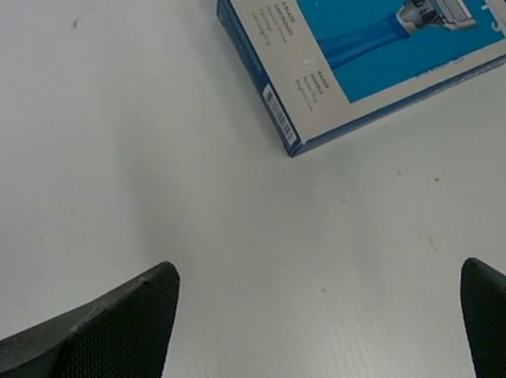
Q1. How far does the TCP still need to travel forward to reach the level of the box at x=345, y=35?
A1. Around 0.217 meters.

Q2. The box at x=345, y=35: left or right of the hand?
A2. Right.

